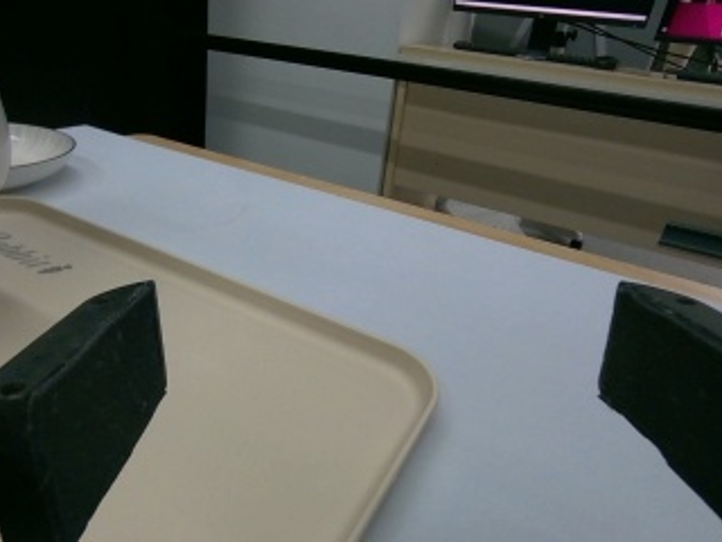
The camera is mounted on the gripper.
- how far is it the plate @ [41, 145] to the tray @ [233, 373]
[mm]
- ~413 millimetres
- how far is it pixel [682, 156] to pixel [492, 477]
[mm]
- ~1303 millimetres
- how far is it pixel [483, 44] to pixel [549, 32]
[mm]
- ~215 millimetres
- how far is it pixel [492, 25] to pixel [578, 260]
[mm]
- ~1411 millimetres
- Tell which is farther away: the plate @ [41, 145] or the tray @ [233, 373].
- My answer is the plate.
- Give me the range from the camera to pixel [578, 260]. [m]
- Depth: 0.507 metres.
